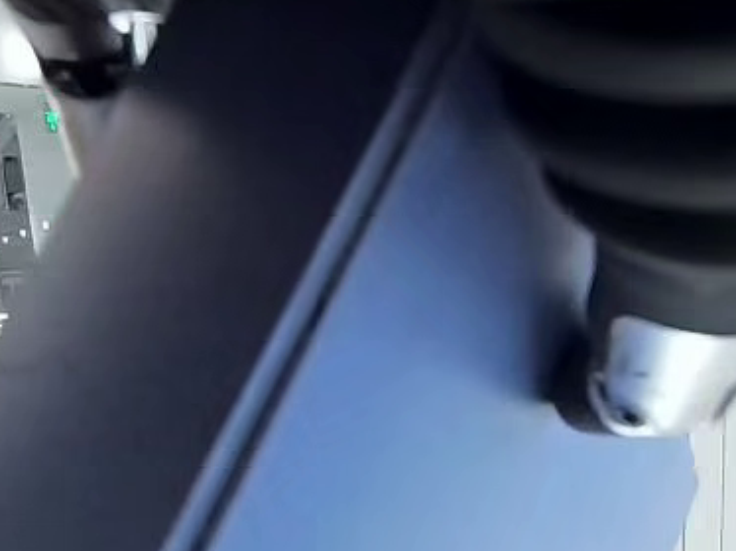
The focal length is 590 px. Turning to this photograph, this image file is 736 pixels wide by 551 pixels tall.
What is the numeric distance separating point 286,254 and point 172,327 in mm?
15

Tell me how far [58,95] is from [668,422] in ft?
0.344

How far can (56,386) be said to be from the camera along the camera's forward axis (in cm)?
6.7

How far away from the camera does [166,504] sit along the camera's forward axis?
5.8 cm

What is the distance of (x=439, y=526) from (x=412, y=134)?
0.054m

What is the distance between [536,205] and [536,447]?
40 millimetres

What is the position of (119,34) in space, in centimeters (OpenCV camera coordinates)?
(-3.5, -3.4, 8.5)

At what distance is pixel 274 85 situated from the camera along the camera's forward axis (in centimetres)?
6.7

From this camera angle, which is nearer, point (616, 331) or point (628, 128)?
point (628, 128)

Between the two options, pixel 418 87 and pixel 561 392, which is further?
pixel 561 392

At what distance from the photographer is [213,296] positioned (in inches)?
2.45

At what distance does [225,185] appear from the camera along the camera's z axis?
6.6 cm

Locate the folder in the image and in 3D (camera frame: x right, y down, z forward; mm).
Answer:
(376, 526), at (1, 32, 73)

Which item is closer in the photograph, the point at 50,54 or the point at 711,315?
the point at 711,315

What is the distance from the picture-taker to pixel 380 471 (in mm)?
71

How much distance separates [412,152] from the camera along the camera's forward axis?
63 mm

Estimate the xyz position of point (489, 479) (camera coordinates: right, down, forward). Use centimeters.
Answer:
(1.8, 3.1, 8.8)

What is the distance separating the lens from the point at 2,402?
0.226ft
